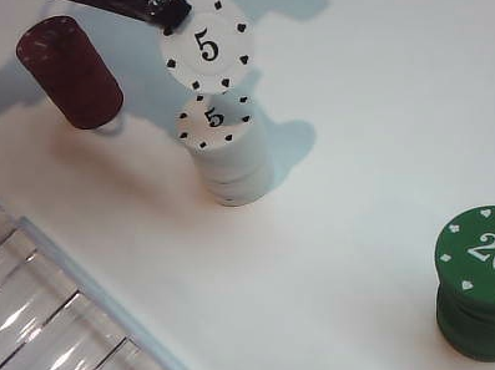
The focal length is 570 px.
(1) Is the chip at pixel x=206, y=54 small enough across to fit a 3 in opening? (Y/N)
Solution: Y
